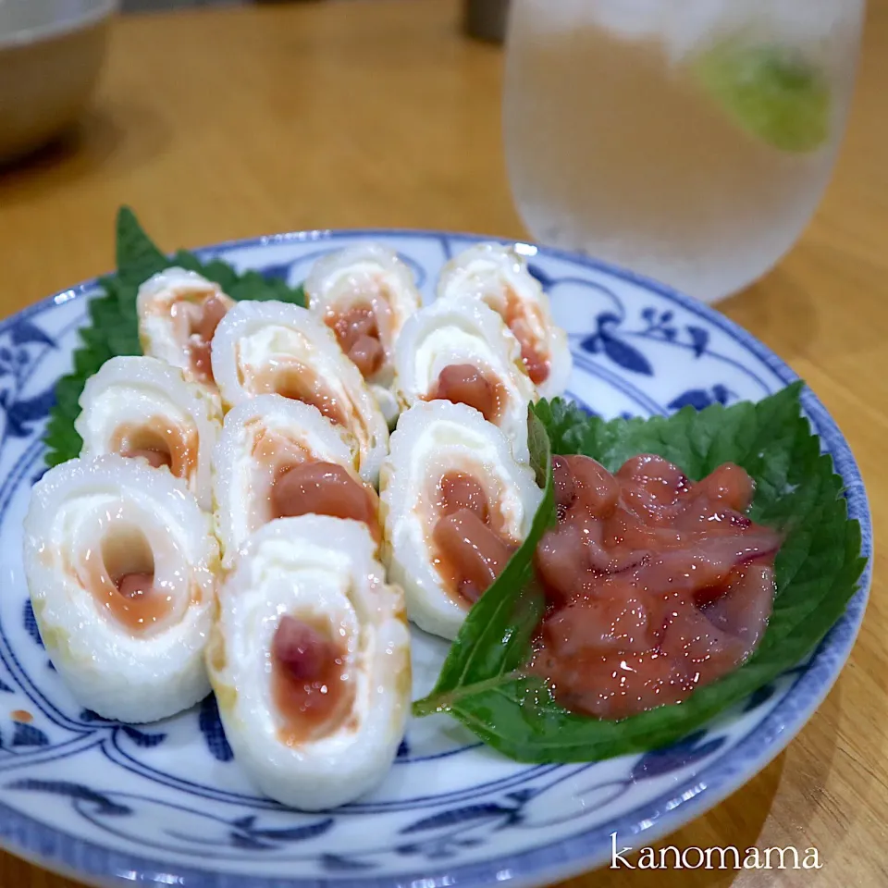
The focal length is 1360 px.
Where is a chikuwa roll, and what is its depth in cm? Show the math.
Pixel: (310, 662)
Edges: (304, 515), (318, 809)
Apparent span = √((318 - 304)² + (809 - 515)²) = 294 px
Actual span ≈ 3.9 cm
Depth = focal length · actual span / apparent span = 1360 · 3.9 / 294 = 18.0 cm
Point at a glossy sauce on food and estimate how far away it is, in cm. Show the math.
Pixel: (648, 583)
Edges: (584, 710), (724, 464)
Apparent span = √((724 - 584)² + (710 - 464)²) = 283 px
Actual span ≈ 4.1 cm
Depth = focal length · actual span / apparent span = 1360 · 4.1 / 283 = 19.7 cm
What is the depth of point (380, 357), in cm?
25.3
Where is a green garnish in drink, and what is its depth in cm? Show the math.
Pixel: (769, 92)
Edges: (702, 54), (828, 129)
Apparent span = √((828 - 702)² + (129 - 54)²) = 147 px
Actual span ≈ 2.8 cm
Depth = focal length · actual span / apparent span = 1360 · 2.8 / 147 = 25.9 cm
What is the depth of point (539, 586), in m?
0.198
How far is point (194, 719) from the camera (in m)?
0.192
